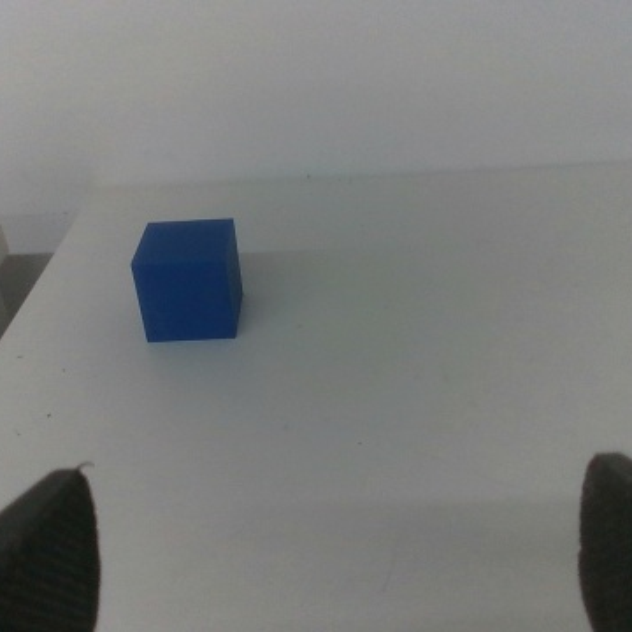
Along the direction of approach, how far does the blue cube lie ahead of the tips? Answer: 28.8cm.
how much left or right till im lined up with the blue cube Answer: Left 6.8cm.
